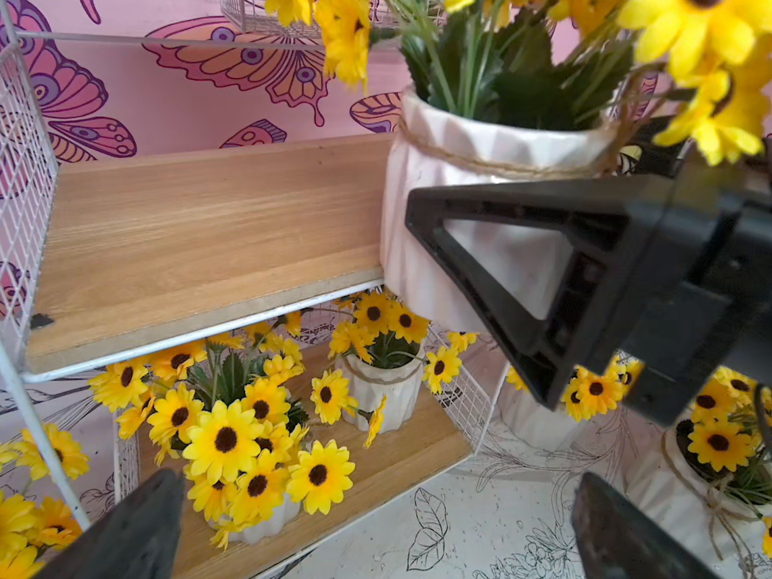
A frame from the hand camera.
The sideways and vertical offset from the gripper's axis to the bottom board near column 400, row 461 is 21 mm right and 235 mm down.
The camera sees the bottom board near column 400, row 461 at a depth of 375 mm.
